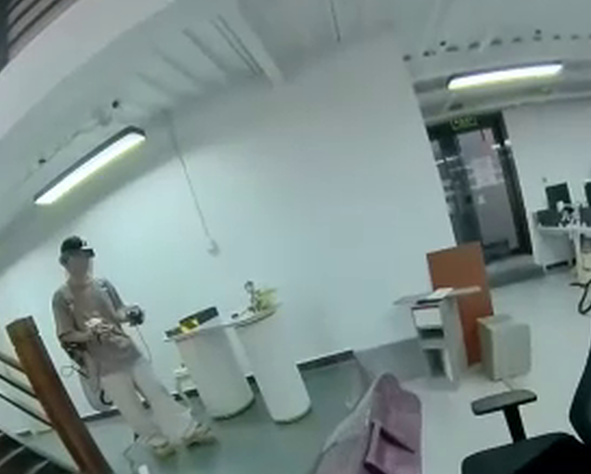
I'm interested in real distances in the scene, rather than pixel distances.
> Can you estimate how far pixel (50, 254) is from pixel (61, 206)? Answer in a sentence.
That's roughly 1.7 ft.
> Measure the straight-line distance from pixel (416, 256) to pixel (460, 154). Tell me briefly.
Around 10.5 ft.
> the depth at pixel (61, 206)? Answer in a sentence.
I'd say 10.4 ft.
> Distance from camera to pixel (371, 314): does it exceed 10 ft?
No.
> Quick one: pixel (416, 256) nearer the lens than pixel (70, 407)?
No.
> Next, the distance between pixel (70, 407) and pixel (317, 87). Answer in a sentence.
I'd say 9.7 ft.
